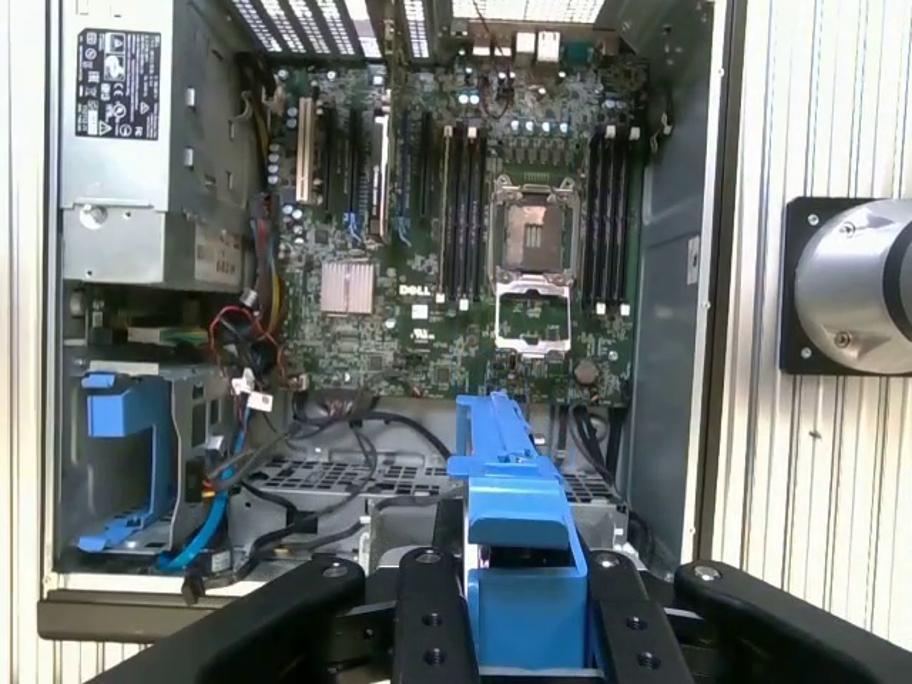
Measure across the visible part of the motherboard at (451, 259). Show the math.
Real size ≈ 29.4 cm
Edge pixels: (445, 396), (460, 56)
Size in the image = √((460 - 445)² + (396 - 56)²) = 340 px
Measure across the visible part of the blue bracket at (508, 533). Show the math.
Real size ≈ 2.1 cm
Edge pixels: (468, 539), (574, 524)
Size in the image = √((574 - 468)² + (539 - 524)²) = 107 px
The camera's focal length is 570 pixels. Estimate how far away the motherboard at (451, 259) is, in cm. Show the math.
Depth = focal length × real size / size in the image = 570 × 29.4 / 340 = 49.3 cm
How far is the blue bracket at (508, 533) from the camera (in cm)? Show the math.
Depth = focal length × real size / size in the image = 570 × 2.1 / 107 = 11.2 cm
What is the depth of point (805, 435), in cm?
52.6
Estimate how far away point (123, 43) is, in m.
0.339
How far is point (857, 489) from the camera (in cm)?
52.7
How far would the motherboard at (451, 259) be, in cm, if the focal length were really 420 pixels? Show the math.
Depth = focal length × real size / size in the image = 420 × 29.4 / 340 = 36.3 cm
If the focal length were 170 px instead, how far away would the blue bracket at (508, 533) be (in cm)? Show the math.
Depth = focal length × real size / size in the image = 170 × 2.1 / 107 = 3.3 cm
